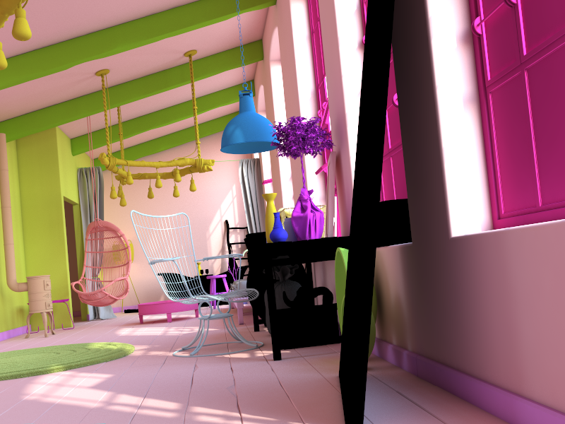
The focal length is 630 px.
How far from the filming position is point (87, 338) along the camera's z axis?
7.61 metres

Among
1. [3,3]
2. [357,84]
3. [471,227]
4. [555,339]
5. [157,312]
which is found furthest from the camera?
[157,312]

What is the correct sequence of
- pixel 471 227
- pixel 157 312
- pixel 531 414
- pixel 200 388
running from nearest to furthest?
pixel 531 414 → pixel 471 227 → pixel 200 388 → pixel 157 312

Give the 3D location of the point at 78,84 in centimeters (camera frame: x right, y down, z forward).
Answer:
(-283, -176, 883)

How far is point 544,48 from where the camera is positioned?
2262 mm

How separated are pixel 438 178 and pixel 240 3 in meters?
5.48

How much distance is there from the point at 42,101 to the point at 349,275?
7.07 m

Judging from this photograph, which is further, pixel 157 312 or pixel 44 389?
pixel 157 312

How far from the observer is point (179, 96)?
436 inches

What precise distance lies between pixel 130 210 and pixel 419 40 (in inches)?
441

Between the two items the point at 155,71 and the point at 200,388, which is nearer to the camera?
the point at 200,388

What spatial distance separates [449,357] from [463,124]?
1.06 m

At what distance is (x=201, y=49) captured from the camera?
923 centimetres

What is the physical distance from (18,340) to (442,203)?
7148 mm

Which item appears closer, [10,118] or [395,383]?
[395,383]

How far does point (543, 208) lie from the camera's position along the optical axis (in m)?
2.34

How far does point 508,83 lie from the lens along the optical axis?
2562 millimetres

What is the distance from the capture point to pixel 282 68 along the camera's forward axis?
7659 mm

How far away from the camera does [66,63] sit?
7333mm

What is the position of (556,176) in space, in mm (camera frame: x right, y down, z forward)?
(992, -129, 2253)

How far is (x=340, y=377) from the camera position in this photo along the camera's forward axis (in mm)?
3177

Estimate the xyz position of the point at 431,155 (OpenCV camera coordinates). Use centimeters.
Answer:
(69, -26, 288)

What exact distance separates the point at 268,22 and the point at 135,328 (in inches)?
178
